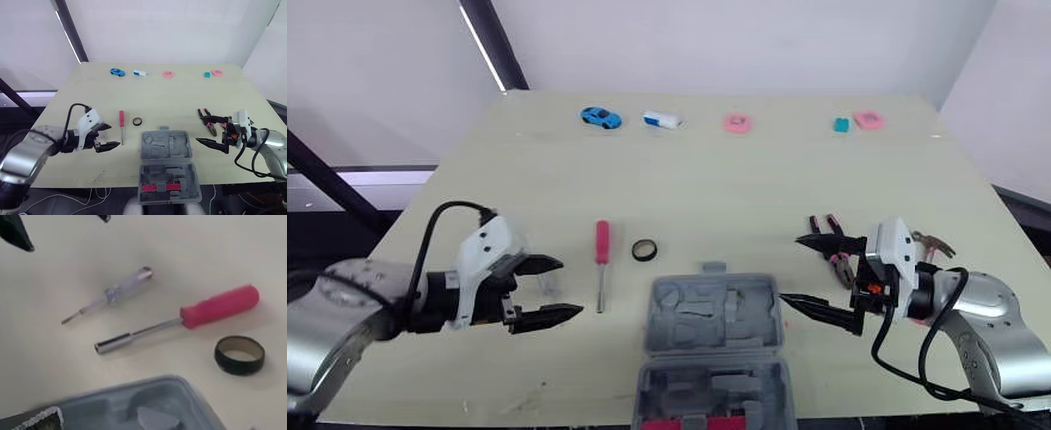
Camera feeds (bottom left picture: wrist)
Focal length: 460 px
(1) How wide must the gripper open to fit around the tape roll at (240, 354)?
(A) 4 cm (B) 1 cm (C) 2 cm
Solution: (A) 4 cm
